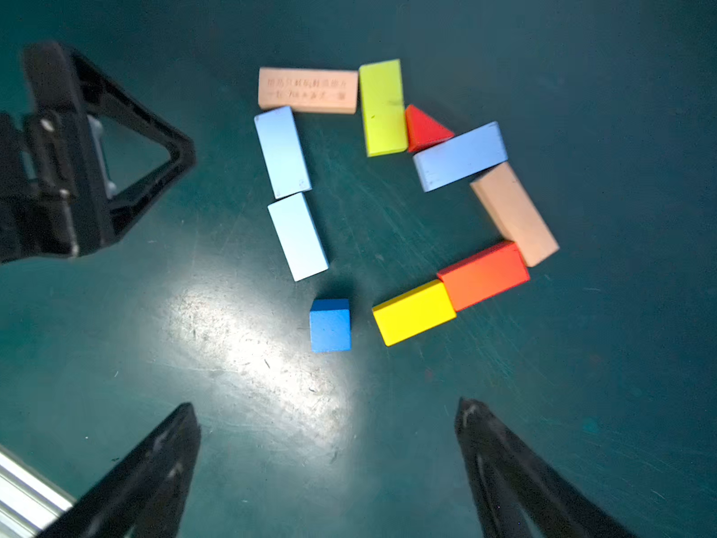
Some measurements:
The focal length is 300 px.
How far left or right should I steer the arm to line up with the heart at column 483, row 275?
a: 11.6 cm to the left b: 11.6 cm to the right
b

Tell me whether the jaws would still fall short of the heart at column 483, row 275 once pushed 30 cm along their axis.
a: Yes b: No
b

